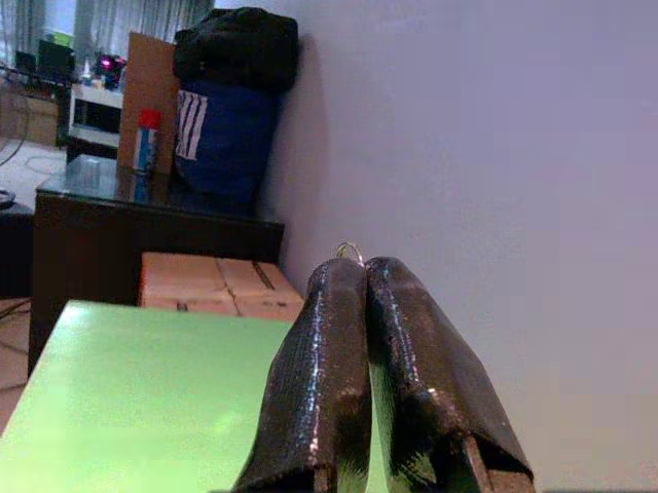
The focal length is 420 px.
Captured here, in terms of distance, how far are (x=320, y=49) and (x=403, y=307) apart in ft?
3.454

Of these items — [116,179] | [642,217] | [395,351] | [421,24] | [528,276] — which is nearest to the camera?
[395,351]

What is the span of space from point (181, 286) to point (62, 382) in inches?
15.58

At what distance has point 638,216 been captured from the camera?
0.360 metres

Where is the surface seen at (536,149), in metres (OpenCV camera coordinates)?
(0.227, -0.105, 0.456)

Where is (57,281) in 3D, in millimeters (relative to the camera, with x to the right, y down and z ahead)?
(-585, 79, 888)

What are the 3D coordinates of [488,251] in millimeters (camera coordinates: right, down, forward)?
(189, 8, 494)

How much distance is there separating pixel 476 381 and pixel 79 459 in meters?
0.394

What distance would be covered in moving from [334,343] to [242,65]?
3.715 feet

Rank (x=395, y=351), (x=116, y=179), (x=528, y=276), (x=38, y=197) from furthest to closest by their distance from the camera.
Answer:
1. (x=116, y=179)
2. (x=38, y=197)
3. (x=528, y=276)
4. (x=395, y=351)

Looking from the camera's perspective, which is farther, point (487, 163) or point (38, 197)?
point (38, 197)

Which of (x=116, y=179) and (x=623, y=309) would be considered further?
(x=116, y=179)

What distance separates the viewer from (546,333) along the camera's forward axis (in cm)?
41.8

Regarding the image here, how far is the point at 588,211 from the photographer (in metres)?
0.398

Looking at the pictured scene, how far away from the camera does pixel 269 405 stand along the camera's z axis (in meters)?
0.060

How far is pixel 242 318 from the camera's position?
663 mm

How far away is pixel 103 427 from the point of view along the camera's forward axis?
14.96 inches

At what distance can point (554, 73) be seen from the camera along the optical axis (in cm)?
44.8

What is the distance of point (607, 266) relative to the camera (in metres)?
0.377

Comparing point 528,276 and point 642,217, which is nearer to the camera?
point 642,217

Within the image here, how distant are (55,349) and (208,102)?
804mm

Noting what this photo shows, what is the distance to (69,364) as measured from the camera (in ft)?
1.469

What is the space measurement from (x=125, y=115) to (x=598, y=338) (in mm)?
1221
